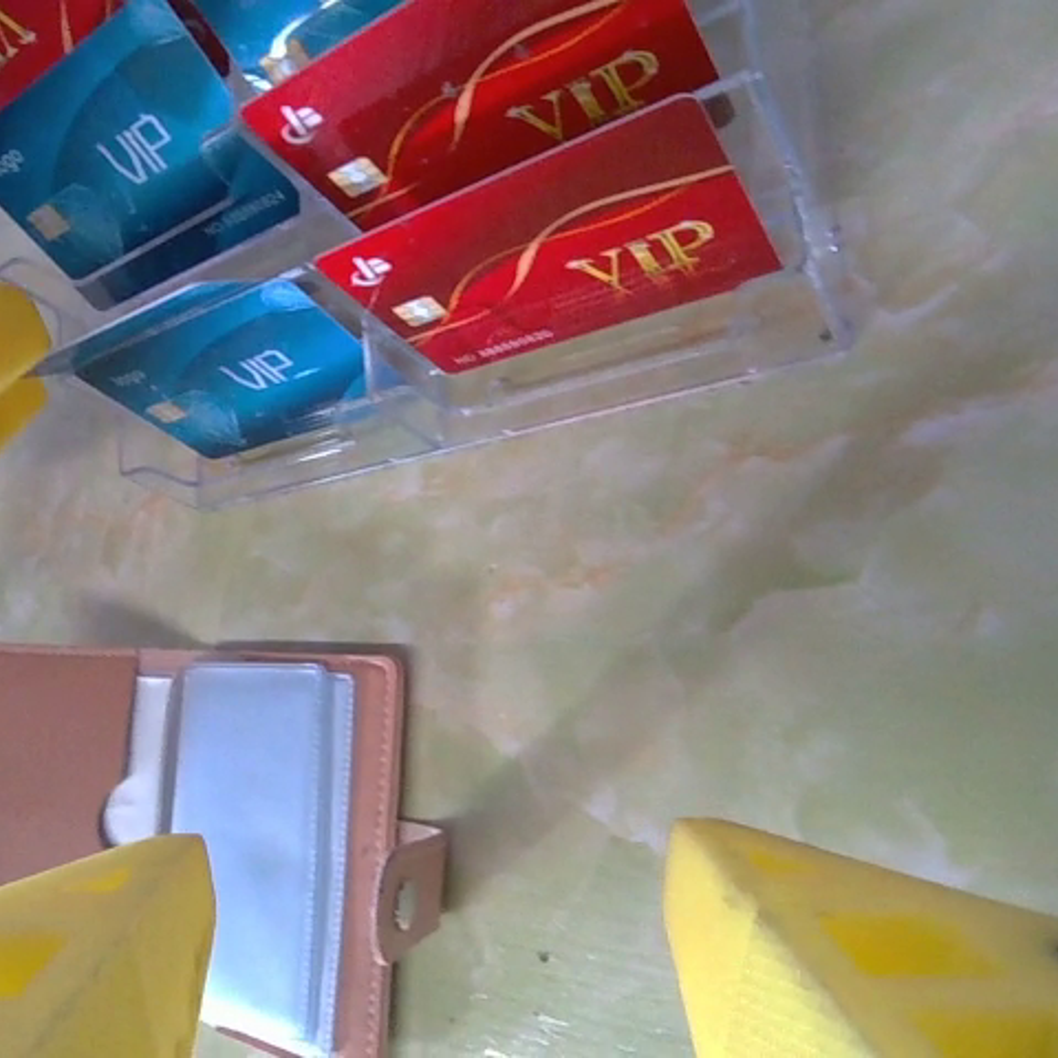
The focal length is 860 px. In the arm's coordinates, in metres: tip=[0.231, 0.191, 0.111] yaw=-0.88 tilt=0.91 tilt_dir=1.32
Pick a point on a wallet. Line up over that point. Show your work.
Wallet: pixel (45, 750)
Going straight down, the gripper lands at: (741, 807)
Gap right in the picture ≈ -0.220 m
Gap up in the picture ≈ 0.017 m
Picture right, in the arm's axes = (cos(yaw), sin(yaw)) = (cos(-0.88), sin(-0.88)) = (0.637, -0.771)
Picture up, in the arm's axes = (-sin(yaw), cos(yaw)) = (0.771, 0.637)
Move = gap right * picture right + gap up * picture up = -0.220 * (0.637, -0.771) + 0.017 * (0.771, 0.637) = (-0.127, 0.180) m
Target = tip + move = (0.231, 0.191) + (-0.127, 0.180) = (0.104, 0.371) m
Length of the move = sqrt((-0.127)^2 + 0.180^2) = 0.220 m
Lined up before the move (within 0.02 m)? 0.220 >= 0.02, so no
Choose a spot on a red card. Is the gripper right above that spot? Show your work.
Red card: pixel (627, 225)
Going straight down, the gripper lands at: (741, 807)
Gap right in the picture ≈ 0.003 m
Gap up in the picture ≈ 0.112 m
Picture right, in the arm's axes = (cos(yaw), sin(yaw)) = (cos(-0.88), sin(-0.88)) = (0.637, -0.771)
Picture up, in the arm's axes = (-sin(yaw), cos(yaw)) = (0.771, 0.637)
Move = gap right * picture right + gap up * picture up = 0.003 * (0.637, -0.771) + 0.112 * (0.771, 0.637) = (0.088, 0.069) m
Target = tip + move = (0.231, 0.191) + (0.088, 0.069) = (0.319, 0.260) m
Length of the move = sqrt(0.088^2 + 0.069^2) = 0.112 m
Lined up (within 0.02 m)? 0.112 >= 0.02, so no
